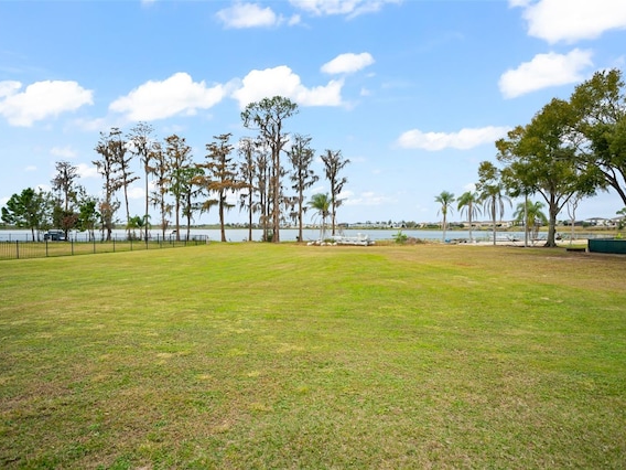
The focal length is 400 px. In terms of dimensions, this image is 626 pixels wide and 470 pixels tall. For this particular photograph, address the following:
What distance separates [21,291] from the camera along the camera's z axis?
38.3ft

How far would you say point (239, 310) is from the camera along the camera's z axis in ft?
29.9

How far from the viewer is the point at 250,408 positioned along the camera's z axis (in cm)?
427

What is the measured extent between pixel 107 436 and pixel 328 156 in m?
50.3

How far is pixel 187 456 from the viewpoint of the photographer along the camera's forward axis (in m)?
3.44

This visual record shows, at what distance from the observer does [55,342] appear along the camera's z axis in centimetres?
670

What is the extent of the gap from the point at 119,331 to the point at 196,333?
1444 millimetres

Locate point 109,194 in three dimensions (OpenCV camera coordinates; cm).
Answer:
(-2733, -542, 5498)

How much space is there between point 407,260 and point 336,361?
1646 centimetres

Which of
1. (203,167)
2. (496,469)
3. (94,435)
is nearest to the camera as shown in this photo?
(496,469)

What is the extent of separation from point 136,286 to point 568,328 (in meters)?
11.8

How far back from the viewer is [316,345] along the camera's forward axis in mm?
6396

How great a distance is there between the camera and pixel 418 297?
10754mm

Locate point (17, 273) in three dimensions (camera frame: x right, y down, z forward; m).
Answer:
(-11.59, 1.49, 16.14)

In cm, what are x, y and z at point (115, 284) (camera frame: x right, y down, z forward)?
(-645, 160, 1333)

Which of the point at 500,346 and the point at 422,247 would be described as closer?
the point at 500,346

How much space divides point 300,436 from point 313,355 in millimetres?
2201

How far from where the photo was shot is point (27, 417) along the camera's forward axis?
4144 mm

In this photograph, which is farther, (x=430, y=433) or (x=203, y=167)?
(x=203, y=167)

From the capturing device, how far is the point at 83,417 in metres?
4.11

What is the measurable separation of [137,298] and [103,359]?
5.14m

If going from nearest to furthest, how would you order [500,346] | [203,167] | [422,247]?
[500,346], [422,247], [203,167]

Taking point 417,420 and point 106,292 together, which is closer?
point 417,420
